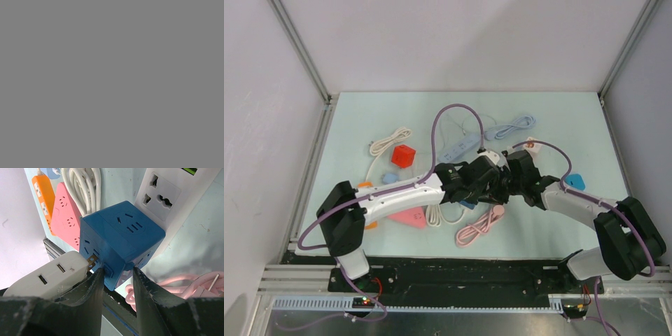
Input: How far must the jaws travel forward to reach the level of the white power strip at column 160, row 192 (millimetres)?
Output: about 47 millimeters
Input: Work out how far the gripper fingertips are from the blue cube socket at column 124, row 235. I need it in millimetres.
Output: about 38 millimeters
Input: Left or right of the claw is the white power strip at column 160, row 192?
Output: right
